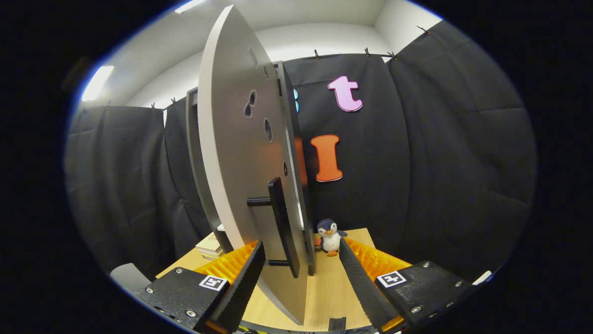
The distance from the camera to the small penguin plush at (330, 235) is 67.7 cm.
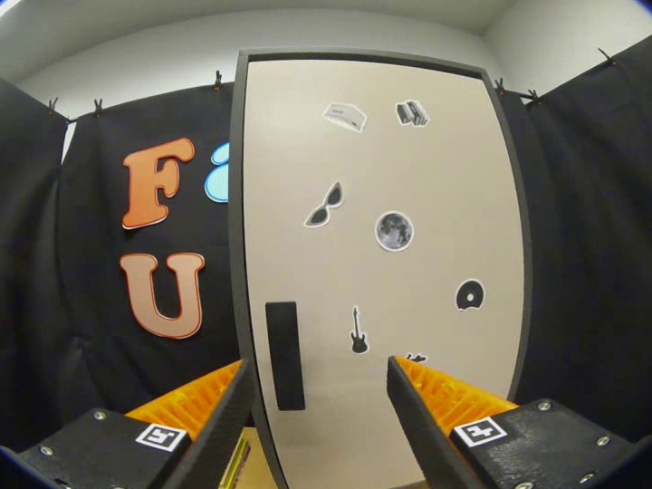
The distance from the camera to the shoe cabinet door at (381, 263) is 32.0 cm.
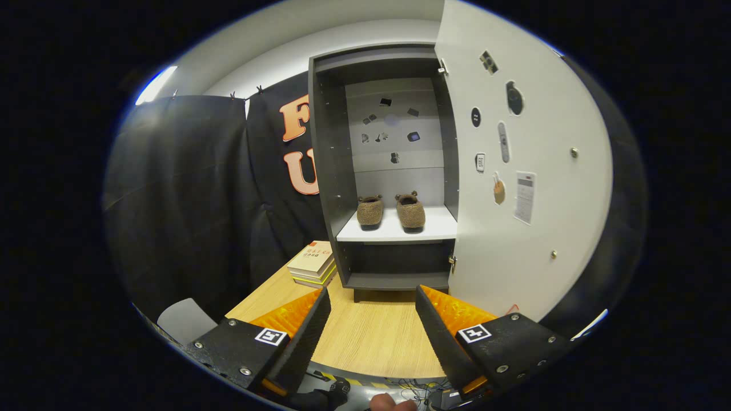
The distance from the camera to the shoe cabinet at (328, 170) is 46.9 cm.
